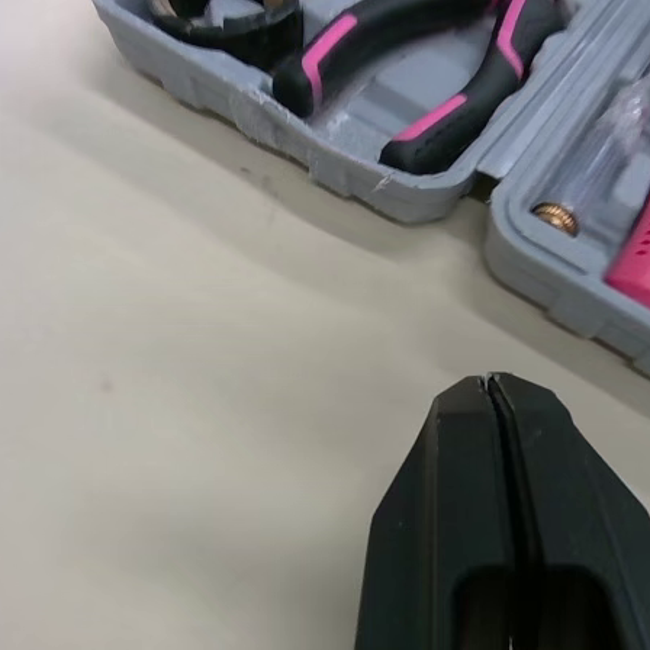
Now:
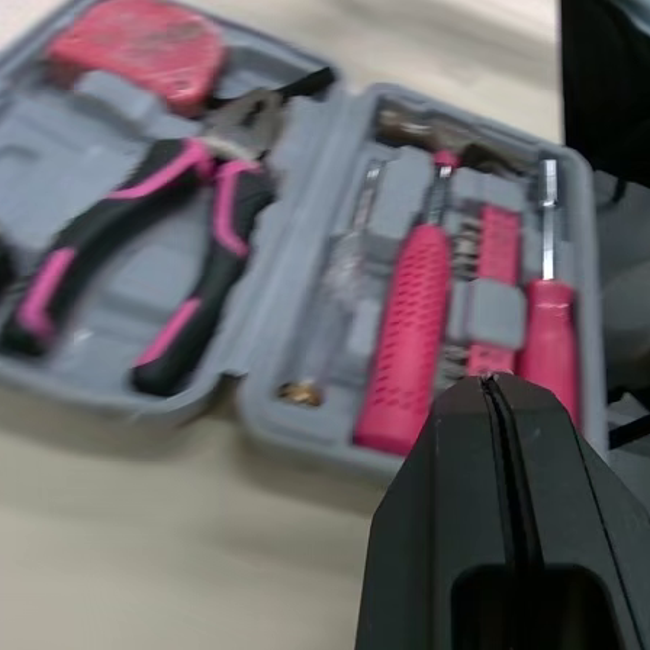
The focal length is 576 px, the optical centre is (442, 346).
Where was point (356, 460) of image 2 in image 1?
[606, 299]
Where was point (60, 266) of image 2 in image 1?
[345, 30]
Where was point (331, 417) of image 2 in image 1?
[587, 249]
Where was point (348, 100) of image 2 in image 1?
out of view
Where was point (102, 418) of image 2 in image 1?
[345, 193]
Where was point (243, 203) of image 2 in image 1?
[530, 24]
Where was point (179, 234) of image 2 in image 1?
[454, 47]
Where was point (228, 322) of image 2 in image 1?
[492, 128]
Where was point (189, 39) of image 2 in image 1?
out of view
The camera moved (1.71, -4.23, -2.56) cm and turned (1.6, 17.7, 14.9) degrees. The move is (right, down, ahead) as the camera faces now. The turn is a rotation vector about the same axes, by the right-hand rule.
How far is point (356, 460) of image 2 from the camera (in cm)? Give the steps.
Same point in image 1: (606, 299)
Lens distortion: small
Without the rotation = (606, 299) rotated by (-1.6, -17.7, -14.9) degrees = (411, 300)
Shift in y = 300 - 460 = -160 px
Pixels from centre = 300 - 346 = -46 px
Depth = (focal length × move down - pixels from centre × move ahead) / shift = (576 × (-4.23) - (-46) × (-2.56)) / (-160) = (-2436.48 - 117.76) / (-160) = -2554.24 / (-160) = 16.0 cm
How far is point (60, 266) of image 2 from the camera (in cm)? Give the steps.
Same point in image 1: (345, 30)
Lens distortion: small
Without the rotation = (345, 30) rotated by (-1.6, -17.7, -14.9) degrees = (60, 75)
Shift in y = 75 - 266 = -191 px
Pixels from centre = 75 - 346 = -271 px
Depth = (focal length × move down - pixels from centre × move ahead) / shift = (576 × (-4.23) - (-271) × (-2.56)) / (-191) = (-2436.48 - 693.76) / (-191) = -3130.24 / (-191) = 16.4 cm
